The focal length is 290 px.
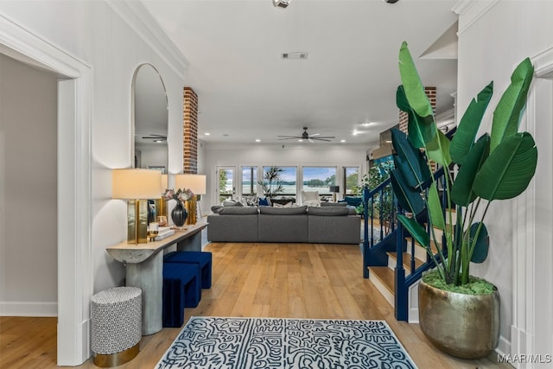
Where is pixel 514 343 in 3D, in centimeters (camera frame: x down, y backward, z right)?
(110, -203, 164)

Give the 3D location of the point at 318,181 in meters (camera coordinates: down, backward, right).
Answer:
(-0.14, -12.30, 1.75)

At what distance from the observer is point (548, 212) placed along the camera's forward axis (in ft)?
6.12

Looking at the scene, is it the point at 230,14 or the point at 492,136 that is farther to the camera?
the point at 230,14

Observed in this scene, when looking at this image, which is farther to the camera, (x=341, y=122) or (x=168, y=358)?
(x=341, y=122)

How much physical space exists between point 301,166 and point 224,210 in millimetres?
6321

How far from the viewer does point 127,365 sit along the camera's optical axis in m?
2.03

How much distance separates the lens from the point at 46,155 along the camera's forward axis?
8.90 ft

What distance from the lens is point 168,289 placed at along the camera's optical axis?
262 cm

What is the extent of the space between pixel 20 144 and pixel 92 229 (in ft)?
4.40

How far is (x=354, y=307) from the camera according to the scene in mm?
2998

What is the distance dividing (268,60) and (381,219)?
2622 millimetres

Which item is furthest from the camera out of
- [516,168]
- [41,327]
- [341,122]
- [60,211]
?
[341,122]

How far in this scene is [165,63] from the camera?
3.49 meters

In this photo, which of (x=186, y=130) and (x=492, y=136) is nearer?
(x=492, y=136)

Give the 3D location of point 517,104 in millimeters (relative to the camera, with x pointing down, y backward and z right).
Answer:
(-476, -1761, 1442)

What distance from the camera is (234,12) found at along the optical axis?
9.02 feet

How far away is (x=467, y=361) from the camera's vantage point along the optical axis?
207 centimetres

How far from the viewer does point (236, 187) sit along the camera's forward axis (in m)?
12.2

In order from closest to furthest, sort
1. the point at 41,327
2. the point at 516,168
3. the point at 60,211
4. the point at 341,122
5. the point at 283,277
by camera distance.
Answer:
the point at 516,168 → the point at 60,211 → the point at 41,327 → the point at 283,277 → the point at 341,122

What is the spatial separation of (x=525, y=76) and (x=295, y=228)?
493cm

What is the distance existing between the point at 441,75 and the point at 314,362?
4.33m

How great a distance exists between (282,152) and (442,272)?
10187 millimetres
